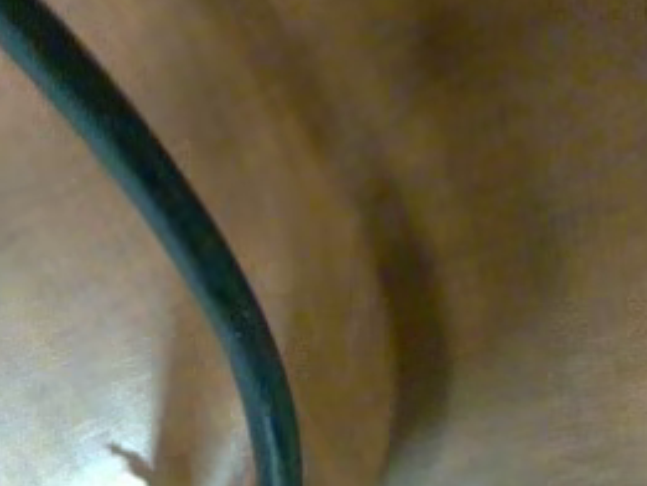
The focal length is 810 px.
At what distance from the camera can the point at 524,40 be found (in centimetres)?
6.7

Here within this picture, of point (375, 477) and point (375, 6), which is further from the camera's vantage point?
point (375, 477)

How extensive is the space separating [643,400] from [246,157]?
4.6 cm

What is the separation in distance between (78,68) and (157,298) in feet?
0.079

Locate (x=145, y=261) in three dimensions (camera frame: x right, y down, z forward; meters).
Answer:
(-0.017, 0.002, 0.076)

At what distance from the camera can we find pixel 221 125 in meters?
0.070

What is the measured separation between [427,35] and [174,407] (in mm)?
45

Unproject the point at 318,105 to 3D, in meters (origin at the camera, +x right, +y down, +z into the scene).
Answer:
(-0.001, -0.011, 0.069)

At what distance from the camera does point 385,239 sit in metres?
0.075

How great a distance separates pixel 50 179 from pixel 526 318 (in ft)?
0.152

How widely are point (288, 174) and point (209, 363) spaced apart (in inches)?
0.87

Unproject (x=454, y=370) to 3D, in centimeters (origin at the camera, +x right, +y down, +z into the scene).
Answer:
(1.3, 1.3, 8.1)

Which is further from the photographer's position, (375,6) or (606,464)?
(606,464)

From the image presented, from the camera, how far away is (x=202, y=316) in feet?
0.258

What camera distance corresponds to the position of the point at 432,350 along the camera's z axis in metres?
0.080

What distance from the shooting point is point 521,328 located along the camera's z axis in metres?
0.078

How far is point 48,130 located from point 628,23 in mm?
48

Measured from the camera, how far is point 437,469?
8.7cm

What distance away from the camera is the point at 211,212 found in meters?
0.074

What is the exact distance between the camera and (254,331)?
0.241 ft
